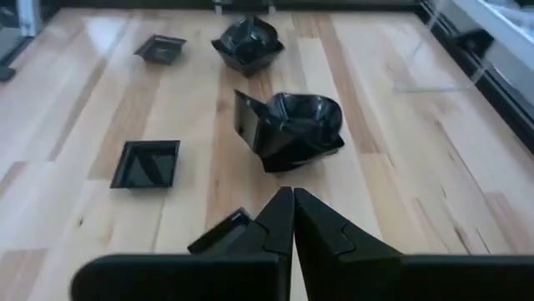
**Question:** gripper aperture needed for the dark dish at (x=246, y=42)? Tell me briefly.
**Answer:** 3.6 inches, roughly.

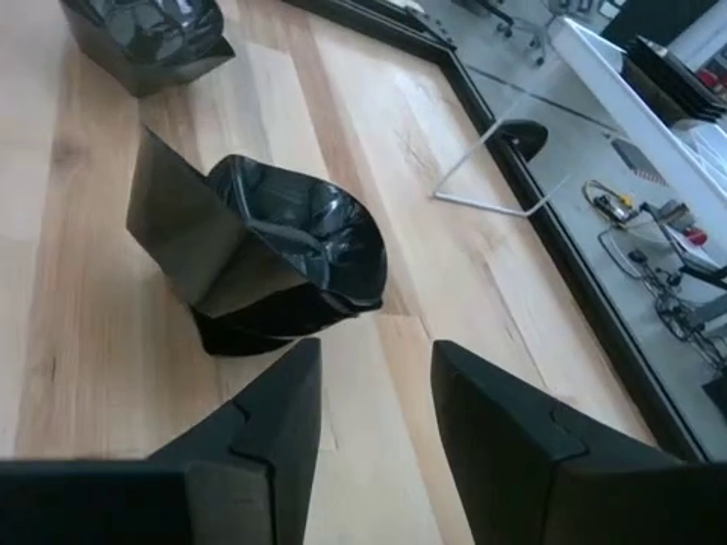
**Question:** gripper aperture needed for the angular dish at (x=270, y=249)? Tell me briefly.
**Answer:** 4.2 inches, roughly.

